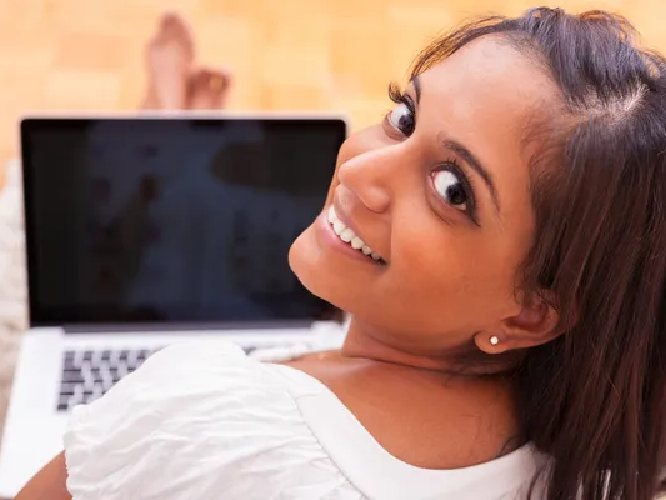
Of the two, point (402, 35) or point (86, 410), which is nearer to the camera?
point (86, 410)

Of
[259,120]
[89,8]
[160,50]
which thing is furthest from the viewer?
[89,8]

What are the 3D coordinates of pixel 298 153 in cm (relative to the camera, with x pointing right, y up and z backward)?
(-5, 13, -122)

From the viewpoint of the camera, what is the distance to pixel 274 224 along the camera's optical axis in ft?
4.09

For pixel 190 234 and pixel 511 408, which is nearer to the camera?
pixel 511 408

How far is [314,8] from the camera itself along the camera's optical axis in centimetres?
239

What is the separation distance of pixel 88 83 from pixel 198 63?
256 millimetres

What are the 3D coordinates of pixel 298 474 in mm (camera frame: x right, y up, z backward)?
(-24, -155, -634)

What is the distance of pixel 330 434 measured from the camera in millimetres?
645

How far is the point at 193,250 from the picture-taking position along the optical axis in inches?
49.2

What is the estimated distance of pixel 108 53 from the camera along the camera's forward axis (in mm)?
2173

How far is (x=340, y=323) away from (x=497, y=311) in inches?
25.0

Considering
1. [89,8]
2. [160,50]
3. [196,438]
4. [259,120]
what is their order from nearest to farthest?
[196,438] < [259,120] < [160,50] < [89,8]

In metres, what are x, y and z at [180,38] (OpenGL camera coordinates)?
(-0.30, 0.41, -1.79)

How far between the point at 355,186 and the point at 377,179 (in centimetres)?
2

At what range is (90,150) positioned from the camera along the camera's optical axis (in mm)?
1173

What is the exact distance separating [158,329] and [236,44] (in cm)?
116

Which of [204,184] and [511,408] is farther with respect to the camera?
[204,184]

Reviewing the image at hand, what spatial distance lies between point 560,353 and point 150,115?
68cm

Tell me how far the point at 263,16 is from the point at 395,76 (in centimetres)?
39

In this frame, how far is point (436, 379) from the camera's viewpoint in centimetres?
73

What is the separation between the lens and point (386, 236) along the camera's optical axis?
2.23ft

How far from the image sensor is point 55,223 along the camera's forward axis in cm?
120
